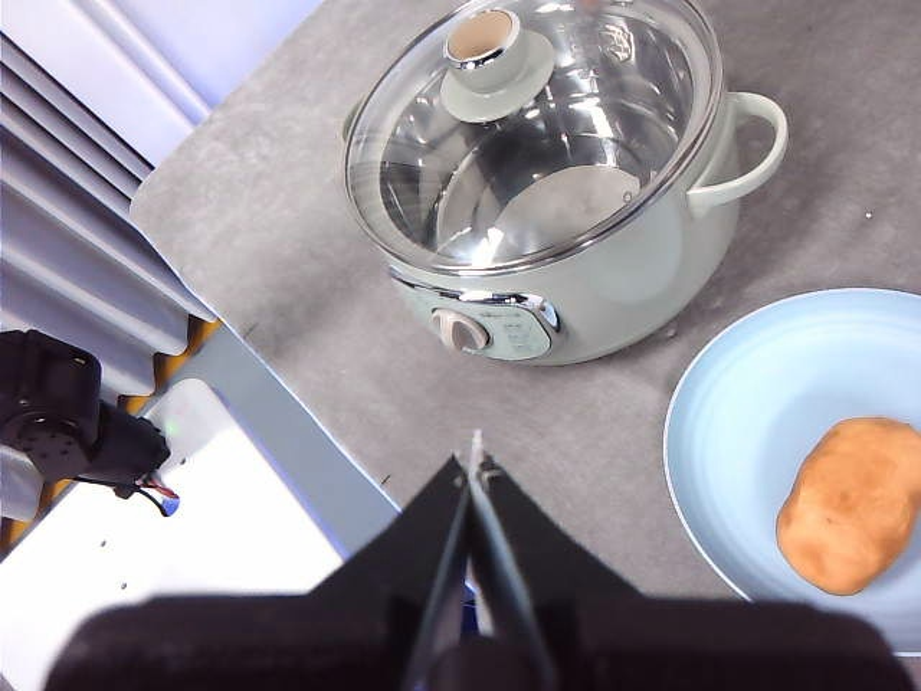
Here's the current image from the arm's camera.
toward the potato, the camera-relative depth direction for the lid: closer
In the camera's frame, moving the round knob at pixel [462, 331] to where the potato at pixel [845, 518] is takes 18 cm right, 9 cm down and 11 cm back.
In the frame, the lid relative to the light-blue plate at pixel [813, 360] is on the left.
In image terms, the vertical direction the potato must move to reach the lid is up.
